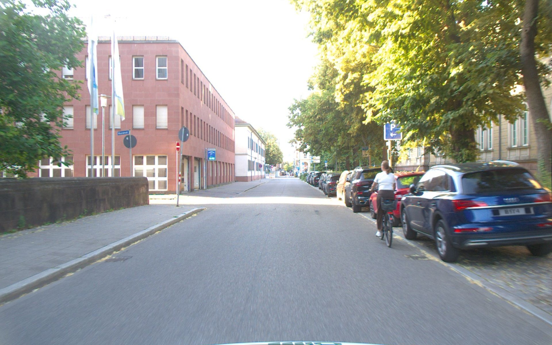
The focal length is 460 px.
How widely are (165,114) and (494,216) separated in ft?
82.8

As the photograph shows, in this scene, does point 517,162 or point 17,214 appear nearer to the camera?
point 517,162

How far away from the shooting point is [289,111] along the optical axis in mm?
48157

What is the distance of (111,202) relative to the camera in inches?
646

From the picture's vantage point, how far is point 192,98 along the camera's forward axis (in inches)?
1339

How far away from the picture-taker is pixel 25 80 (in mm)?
11000

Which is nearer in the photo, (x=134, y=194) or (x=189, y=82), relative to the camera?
(x=134, y=194)

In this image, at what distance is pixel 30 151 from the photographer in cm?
1100

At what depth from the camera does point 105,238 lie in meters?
10.7

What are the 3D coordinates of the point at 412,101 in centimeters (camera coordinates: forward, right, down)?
(1778, 505, -248)

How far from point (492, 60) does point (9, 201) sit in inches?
493

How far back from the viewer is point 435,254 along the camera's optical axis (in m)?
8.98

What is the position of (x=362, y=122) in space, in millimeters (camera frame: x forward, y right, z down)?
(35168, 6180, -3442)

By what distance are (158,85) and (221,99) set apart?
21.2 m

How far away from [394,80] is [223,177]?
35.7 m

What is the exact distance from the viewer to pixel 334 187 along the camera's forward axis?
3100 cm

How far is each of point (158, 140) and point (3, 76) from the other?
19200 mm

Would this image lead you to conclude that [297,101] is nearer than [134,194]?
No

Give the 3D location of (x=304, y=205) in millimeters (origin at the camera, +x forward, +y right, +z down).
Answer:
(21622, 1112, 1616)

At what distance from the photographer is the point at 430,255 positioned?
8.96 meters

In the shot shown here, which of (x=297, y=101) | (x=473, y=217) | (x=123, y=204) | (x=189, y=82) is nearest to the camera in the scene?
(x=473, y=217)

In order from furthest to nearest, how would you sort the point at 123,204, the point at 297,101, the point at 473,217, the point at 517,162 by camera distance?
the point at 297,101 → the point at 123,204 → the point at 517,162 → the point at 473,217

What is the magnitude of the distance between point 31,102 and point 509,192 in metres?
10.1
